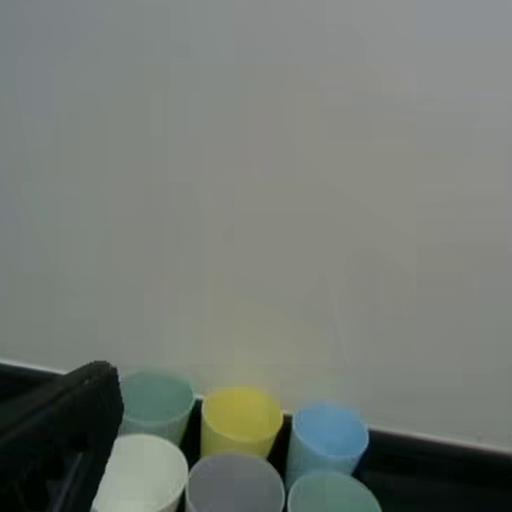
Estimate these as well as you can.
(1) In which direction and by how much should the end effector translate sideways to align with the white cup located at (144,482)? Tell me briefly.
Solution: 15 cm left.
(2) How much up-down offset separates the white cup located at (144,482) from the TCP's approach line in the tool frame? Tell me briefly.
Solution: About 25 cm down.
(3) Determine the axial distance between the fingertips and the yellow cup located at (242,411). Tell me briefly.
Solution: Approx. 26 cm.
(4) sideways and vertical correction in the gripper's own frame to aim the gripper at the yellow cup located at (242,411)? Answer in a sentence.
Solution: Go 9 cm left and 27 cm down.
